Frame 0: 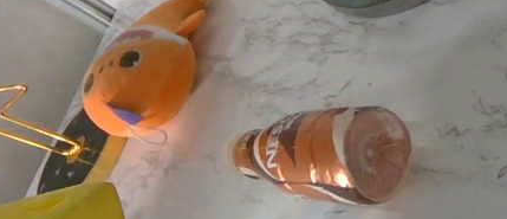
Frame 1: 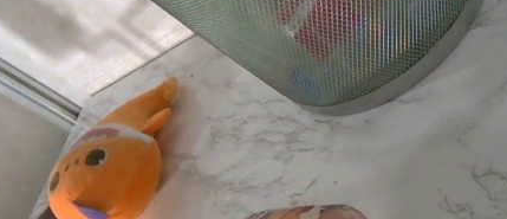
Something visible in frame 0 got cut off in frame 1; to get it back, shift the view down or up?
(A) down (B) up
A
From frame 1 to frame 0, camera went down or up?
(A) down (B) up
A
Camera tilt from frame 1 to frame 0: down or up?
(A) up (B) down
B
